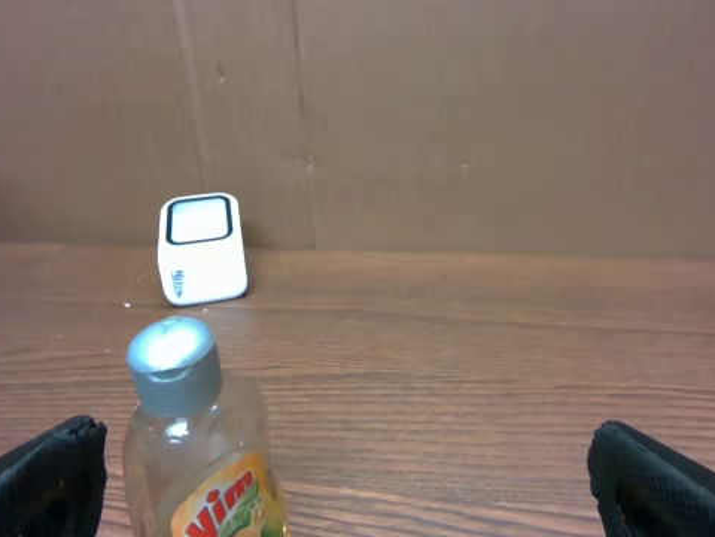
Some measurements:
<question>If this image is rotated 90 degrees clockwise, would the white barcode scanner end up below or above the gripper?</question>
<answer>Above</answer>
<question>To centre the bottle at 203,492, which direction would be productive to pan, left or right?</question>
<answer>Left</answer>
